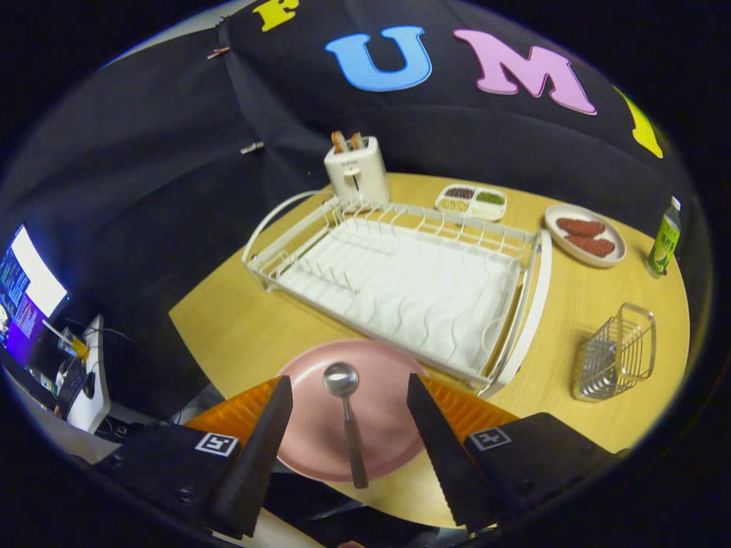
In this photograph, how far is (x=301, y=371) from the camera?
0.915 ft

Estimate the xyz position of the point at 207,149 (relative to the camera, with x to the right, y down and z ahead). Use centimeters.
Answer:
(-55.8, -52.9, 66.0)

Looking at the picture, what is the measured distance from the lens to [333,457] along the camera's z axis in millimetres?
193

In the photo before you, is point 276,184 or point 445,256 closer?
point 445,256

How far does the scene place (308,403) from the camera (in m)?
0.251

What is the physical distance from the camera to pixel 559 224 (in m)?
0.384

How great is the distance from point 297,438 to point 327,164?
54.9 centimetres

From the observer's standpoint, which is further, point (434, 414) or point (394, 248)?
point (394, 248)

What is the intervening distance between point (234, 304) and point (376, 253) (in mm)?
289

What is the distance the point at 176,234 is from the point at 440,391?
96.9cm

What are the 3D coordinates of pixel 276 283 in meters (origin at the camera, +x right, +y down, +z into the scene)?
(-0.141, 0.017, 0.379)

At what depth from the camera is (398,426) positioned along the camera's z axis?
210mm

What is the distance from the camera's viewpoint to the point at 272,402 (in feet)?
0.336

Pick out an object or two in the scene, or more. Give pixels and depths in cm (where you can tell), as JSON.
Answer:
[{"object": "lit monitor", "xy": [23, 297]}, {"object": "white wire dish rack", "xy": [403, 281]}, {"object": "light wooden desk", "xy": [564, 304]}, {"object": "metal spoon", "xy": [347, 415], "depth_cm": 23.1}, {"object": "white oval dish", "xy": [584, 234]}, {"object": "round pink plate", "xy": [320, 434], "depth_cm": 21.8}]

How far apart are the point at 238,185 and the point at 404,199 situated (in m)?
0.646

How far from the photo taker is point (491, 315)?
292 mm

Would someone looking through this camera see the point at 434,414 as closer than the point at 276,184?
Yes

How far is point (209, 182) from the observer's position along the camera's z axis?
2.379 ft
